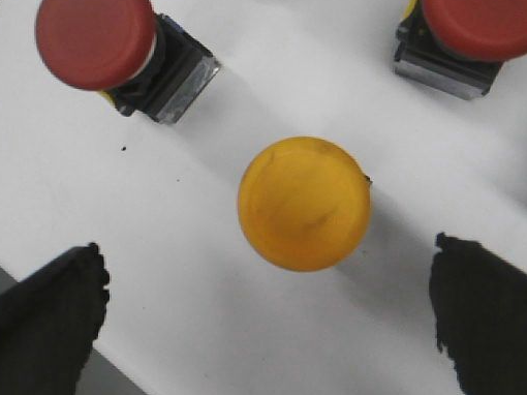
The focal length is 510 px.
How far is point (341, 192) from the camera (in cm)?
14.0
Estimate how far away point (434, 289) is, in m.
0.113
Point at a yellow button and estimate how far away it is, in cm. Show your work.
Position in the image: (304, 190)
Edge pixels: (303, 137), (303, 270)
Size in pixels = 270 - 137 = 133 px
Physical size: about 3.8 cm
Distance from the camera = focal length * physical size / size in pixels = 510 * 3.8 / 133 = 14.6 cm
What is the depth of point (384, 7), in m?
0.214
